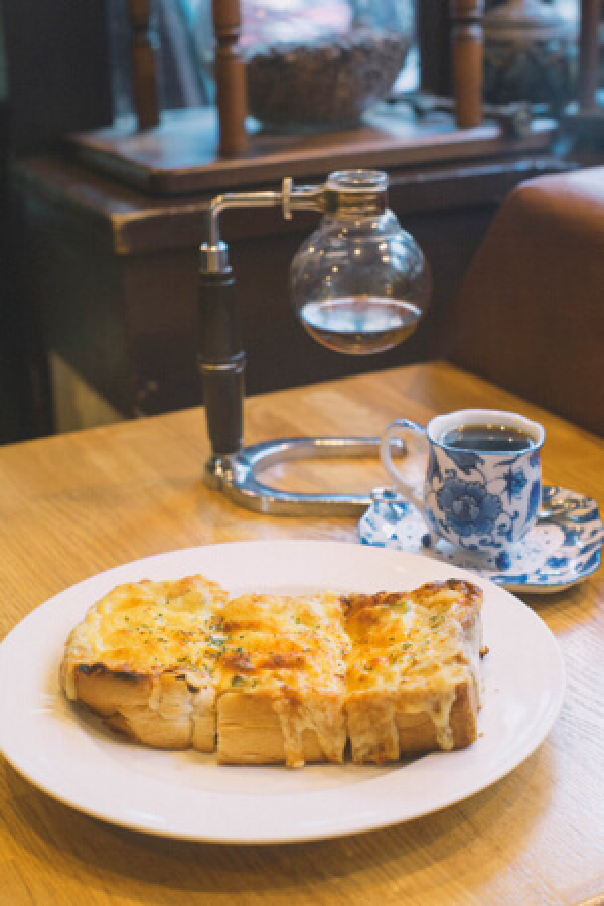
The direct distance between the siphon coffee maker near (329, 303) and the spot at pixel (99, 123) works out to 0.7 meters.
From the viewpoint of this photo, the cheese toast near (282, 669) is 0.8 meters away.
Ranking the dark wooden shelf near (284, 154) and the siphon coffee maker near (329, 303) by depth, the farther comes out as the dark wooden shelf.
